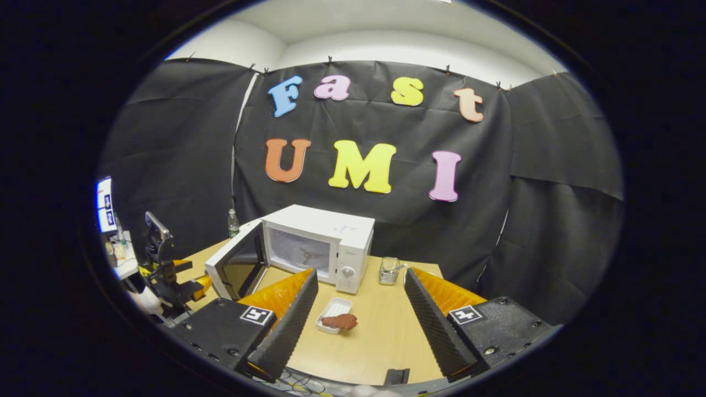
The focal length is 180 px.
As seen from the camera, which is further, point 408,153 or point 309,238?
point 408,153

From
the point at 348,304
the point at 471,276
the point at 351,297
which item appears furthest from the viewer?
the point at 471,276

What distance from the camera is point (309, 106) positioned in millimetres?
917

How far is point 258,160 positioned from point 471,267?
1631mm

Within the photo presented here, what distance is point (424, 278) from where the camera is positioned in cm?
12.1

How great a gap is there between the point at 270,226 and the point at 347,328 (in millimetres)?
486

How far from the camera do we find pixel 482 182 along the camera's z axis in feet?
2.65

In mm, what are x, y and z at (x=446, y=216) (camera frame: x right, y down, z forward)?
(501, 84, 891)

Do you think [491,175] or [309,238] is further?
[491,175]

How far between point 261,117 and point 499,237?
70.75 inches

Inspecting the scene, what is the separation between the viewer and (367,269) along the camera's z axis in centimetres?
76.9

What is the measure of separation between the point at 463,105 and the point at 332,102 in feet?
2.67

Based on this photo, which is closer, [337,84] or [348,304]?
[348,304]

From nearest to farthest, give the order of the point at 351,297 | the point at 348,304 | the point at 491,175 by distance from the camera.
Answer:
the point at 348,304, the point at 351,297, the point at 491,175

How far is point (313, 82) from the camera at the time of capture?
0.87 meters

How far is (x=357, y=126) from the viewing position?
93.1cm

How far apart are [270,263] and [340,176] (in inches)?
25.70

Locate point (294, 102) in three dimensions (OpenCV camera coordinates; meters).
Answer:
(-0.409, -0.742, 0.911)

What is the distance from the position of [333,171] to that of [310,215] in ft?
1.26

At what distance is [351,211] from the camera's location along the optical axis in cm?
101.8

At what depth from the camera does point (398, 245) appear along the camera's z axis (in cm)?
97.5

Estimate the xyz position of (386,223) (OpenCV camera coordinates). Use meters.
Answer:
(0.166, 0.127, 0.977)

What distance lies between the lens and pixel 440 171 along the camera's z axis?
86.6 centimetres
